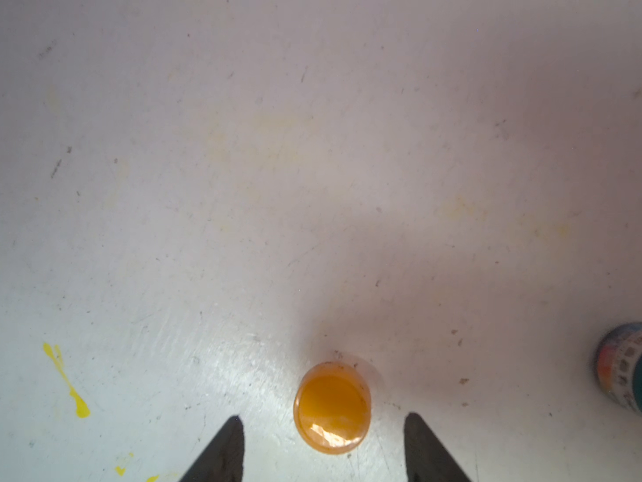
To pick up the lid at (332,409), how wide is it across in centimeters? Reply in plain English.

For the lid at (332,409), the width is 3.3cm.

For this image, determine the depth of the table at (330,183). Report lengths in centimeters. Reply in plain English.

The camera is separated from the table at (330,183) by 13.3cm.

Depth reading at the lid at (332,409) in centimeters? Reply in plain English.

In camera coordinates, the lid at (332,409) has a depth of 12.0cm.

